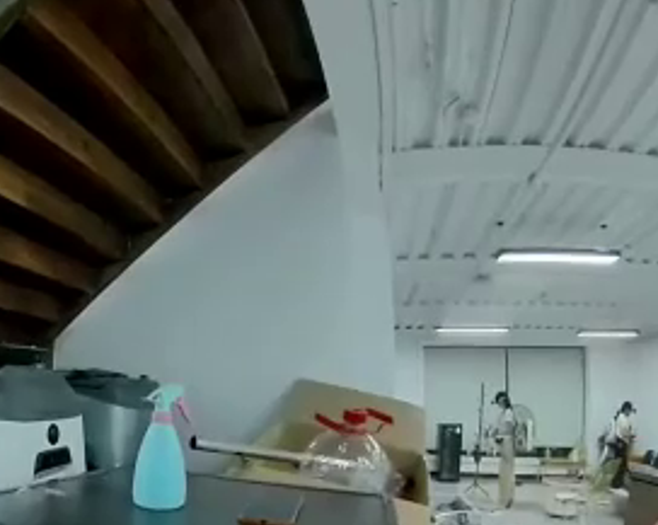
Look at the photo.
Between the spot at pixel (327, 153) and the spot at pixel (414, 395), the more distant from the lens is the spot at pixel (414, 395).
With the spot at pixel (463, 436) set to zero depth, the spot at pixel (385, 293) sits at -3.77 metres.
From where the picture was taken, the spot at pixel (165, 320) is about 1.75 metres away.
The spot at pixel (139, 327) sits 1.74 metres from the camera.
